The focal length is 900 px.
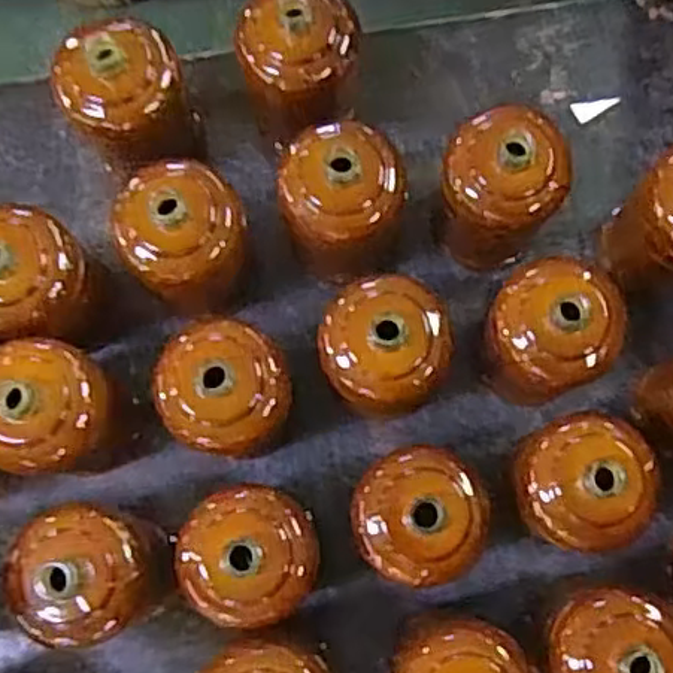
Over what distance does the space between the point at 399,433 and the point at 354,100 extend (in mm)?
275

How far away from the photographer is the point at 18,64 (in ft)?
3.004

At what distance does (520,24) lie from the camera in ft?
2.655

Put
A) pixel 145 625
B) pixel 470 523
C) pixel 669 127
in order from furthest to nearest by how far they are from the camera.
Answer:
1. pixel 669 127
2. pixel 145 625
3. pixel 470 523

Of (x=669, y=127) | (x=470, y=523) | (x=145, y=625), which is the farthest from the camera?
(x=669, y=127)

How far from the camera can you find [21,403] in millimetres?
595

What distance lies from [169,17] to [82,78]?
0.318 m

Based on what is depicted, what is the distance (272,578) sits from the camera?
1.909ft

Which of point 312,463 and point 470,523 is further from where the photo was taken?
point 312,463

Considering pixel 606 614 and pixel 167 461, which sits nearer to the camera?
pixel 606 614

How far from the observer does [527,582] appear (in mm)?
740

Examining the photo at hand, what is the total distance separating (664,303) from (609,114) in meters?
0.180

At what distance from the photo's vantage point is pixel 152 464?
75.2 centimetres

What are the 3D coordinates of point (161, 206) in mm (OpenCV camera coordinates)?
(-119, -89, 617)

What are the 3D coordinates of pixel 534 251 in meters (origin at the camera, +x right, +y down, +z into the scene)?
(0.177, -0.076, 0.791)

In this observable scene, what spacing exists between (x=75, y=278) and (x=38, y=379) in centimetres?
8.5

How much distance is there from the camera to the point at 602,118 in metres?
0.802

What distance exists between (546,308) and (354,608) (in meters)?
0.307

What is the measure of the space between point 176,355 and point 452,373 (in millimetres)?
256

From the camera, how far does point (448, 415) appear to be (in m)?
0.755

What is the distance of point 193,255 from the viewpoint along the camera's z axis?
644 mm

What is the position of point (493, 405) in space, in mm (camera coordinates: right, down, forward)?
(132, 58, 751)

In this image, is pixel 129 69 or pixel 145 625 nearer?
pixel 129 69
